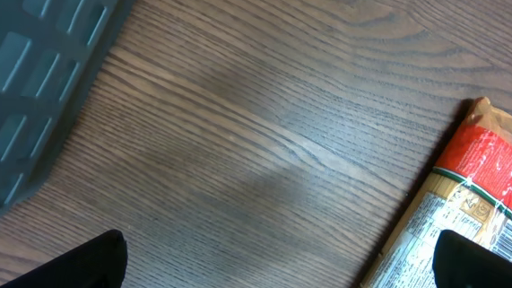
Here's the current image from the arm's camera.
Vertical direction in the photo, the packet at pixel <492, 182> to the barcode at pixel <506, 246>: down.
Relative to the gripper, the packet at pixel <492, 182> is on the right.
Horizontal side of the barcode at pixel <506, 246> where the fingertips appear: left
